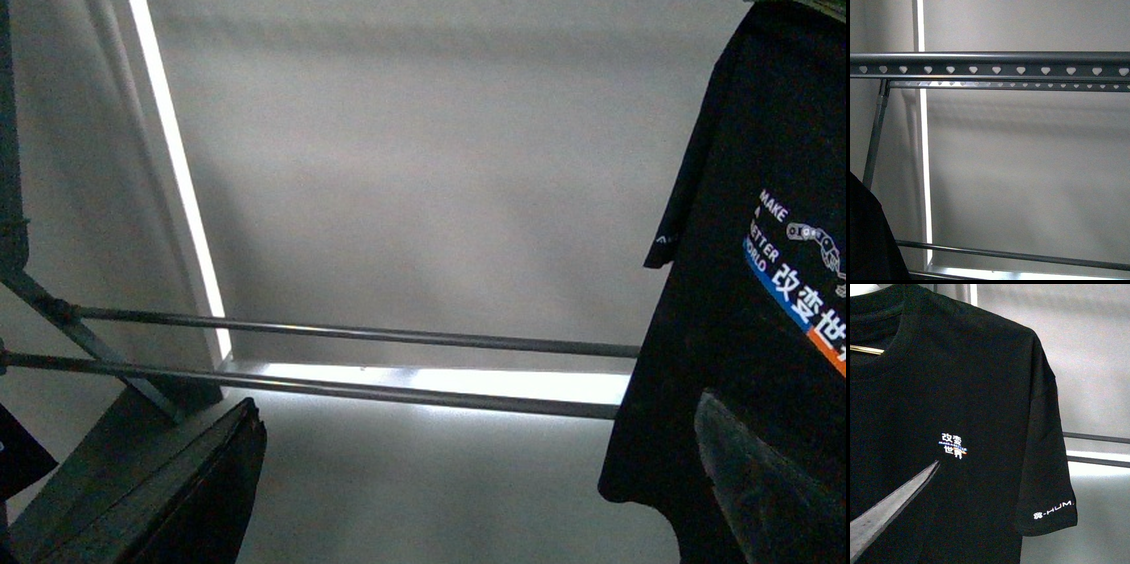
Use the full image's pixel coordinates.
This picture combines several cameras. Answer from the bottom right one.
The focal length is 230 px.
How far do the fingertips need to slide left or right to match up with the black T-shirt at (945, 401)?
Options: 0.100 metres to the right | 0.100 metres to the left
0.100 metres to the left
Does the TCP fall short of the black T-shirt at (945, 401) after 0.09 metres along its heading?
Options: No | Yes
Yes
